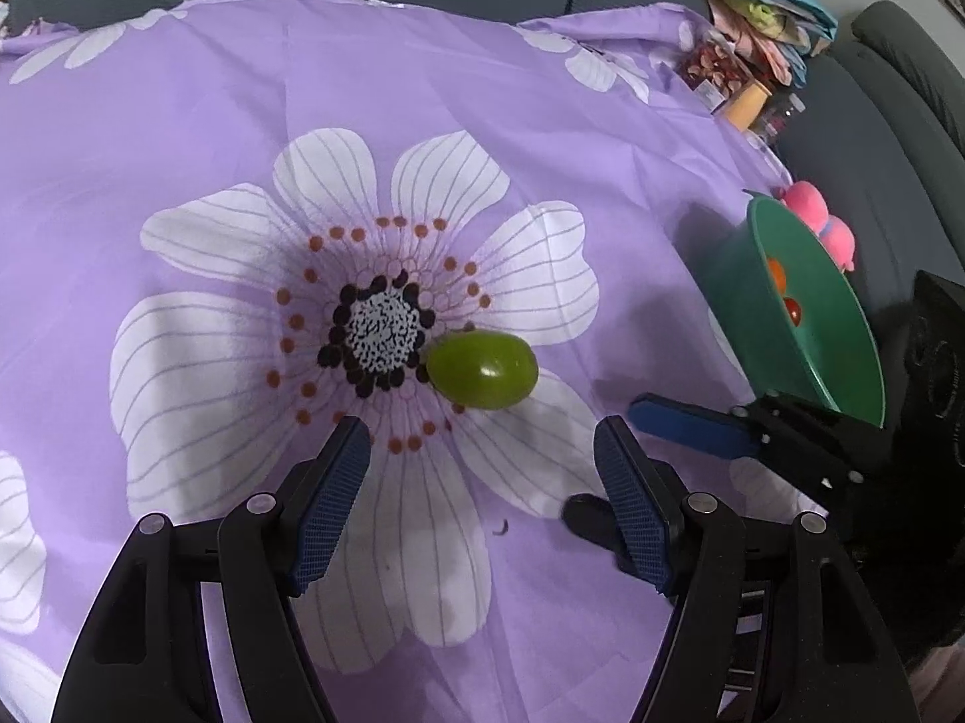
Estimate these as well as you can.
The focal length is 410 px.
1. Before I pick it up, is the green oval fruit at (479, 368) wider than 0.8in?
Yes.
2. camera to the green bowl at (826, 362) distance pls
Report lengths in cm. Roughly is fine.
Roughly 29cm from the viewpoint.
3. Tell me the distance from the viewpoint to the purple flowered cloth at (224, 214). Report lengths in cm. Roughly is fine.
Looks like 15cm.
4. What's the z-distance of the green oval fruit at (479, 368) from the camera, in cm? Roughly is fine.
16cm, roughly.
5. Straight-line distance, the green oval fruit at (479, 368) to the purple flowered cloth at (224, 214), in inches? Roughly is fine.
Straight line: 5in.
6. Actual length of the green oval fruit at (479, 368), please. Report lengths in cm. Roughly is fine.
Looks like 5cm.
